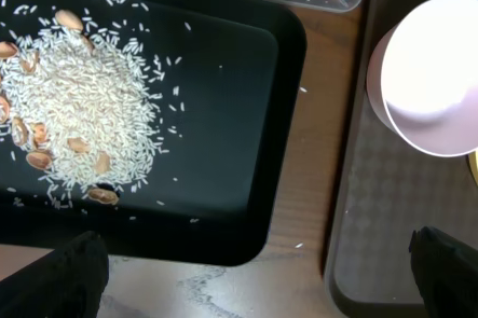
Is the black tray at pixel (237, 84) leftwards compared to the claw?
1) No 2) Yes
2
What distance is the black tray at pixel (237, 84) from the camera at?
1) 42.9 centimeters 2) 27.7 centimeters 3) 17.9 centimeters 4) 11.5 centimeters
2
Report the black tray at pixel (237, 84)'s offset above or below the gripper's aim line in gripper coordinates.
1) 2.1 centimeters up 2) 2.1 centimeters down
2
